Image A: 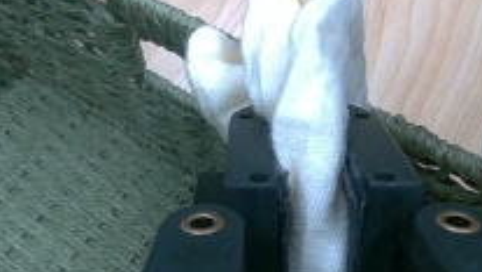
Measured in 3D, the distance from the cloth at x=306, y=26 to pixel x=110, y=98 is 0.168 metres.
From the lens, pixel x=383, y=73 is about 0.292 metres away.
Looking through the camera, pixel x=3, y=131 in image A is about 0.277 metres away.
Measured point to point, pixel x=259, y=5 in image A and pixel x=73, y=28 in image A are 0.126 metres apart.
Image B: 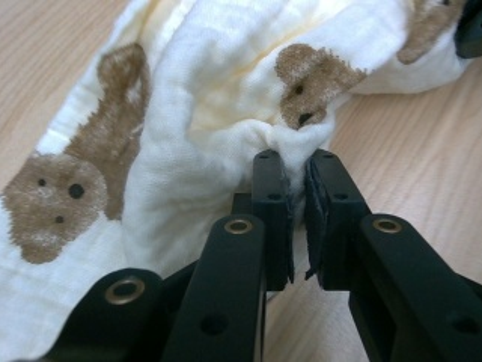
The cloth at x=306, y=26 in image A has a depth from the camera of 0.098 metres.
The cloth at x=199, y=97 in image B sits 0.095 metres from the camera.
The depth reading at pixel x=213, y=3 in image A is 0.328 metres.
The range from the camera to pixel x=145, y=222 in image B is 0.093 metres.
